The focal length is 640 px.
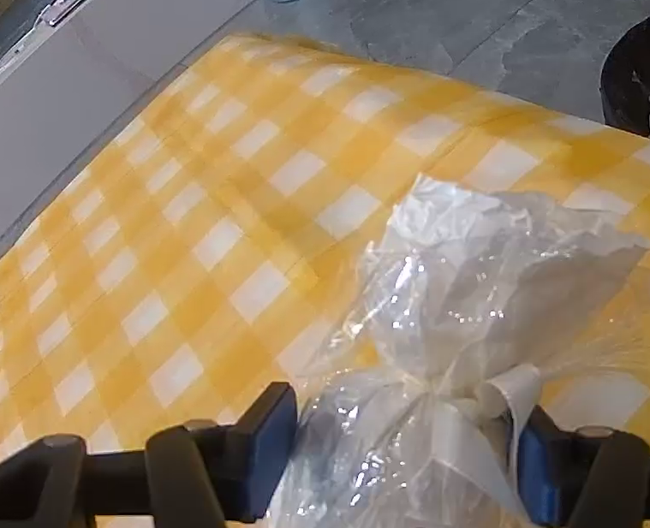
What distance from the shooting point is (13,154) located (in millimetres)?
1430

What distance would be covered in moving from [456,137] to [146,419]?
209 mm

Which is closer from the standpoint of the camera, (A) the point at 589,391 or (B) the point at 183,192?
(A) the point at 589,391

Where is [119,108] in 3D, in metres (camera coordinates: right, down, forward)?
(-0.525, -0.386, 1.533)

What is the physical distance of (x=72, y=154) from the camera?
151.4 centimetres

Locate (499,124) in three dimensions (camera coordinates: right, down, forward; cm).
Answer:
(8.6, -7.0, 30.7)

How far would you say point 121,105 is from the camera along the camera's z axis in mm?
1534

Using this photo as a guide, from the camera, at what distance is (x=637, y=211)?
23.5 cm

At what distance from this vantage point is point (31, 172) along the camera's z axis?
1.476 m

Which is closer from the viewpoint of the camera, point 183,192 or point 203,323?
point 203,323

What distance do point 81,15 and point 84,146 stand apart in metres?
0.327

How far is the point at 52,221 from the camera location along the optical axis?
484 mm

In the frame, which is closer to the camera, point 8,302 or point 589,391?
point 589,391

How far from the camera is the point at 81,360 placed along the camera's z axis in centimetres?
35.7

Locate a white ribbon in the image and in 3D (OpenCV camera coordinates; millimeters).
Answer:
(469, 451), at (27, 35, 115)

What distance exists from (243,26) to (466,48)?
684 mm

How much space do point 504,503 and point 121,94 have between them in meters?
1.582

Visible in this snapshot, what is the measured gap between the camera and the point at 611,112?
0.541 metres
